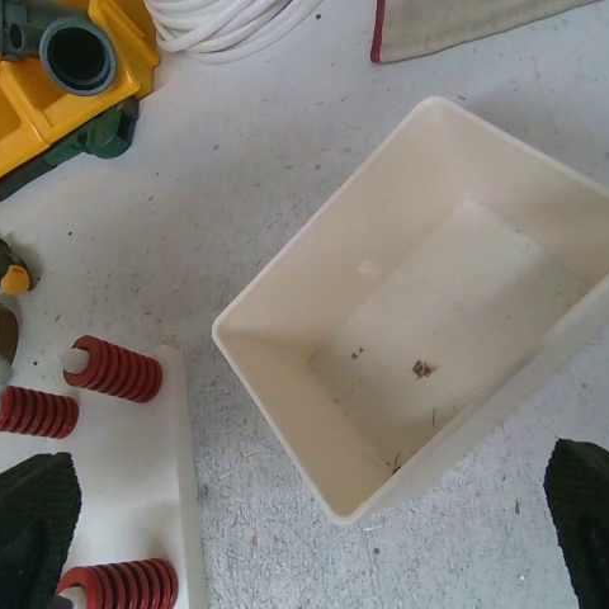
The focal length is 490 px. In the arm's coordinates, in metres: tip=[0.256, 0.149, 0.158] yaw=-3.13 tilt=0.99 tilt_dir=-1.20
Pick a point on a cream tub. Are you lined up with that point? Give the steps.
Cream tub: at (326, 279)
Spot straight below the gripper: (470, 501)
Offset right in the picture ≈ -0.047 m
Offset up in the picture ≈ 0.102 m
Picture right, in the arm's axes = (cos(yaw), sin(yaw)) = (cos(-3.13), sin(-3.13)) = (-1.000, -0.012)
Picture up, in the arm's axes = (-sin(yaw), cos(yaw)) = (0.012, -1.000)
Move = offset right × picture right + offset up × picture up = -0.047 × (-1.000, -0.012) + 0.102 × (0.012, -1.000) = (0.048, -0.101) m
New position = tip + move = (0.256, 0.149) + (0.048, -0.101) = (0.304, 0.048) m
Length of the move = √(0.048² + (-0.101)²) = 0.112 m
Lined up (within 0.02 m)? 0.112 ≥ 0.02, so no
